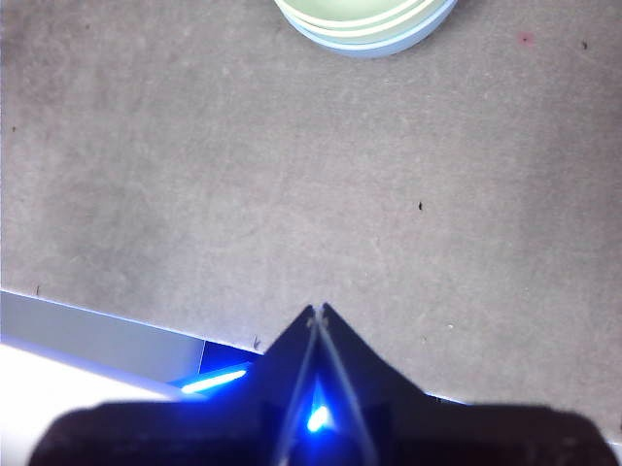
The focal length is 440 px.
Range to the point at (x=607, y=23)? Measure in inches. Somewhere near 11.4 inches.
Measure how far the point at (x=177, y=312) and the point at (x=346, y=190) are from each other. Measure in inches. I get 6.8 inches.
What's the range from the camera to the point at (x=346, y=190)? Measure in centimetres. About 33.2 centimetres.
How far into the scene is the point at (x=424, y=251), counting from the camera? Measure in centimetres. 31.4 centimetres, roughly.
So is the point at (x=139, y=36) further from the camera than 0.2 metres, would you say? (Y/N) Y
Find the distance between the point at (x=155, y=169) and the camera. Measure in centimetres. 37.6 centimetres from the camera.
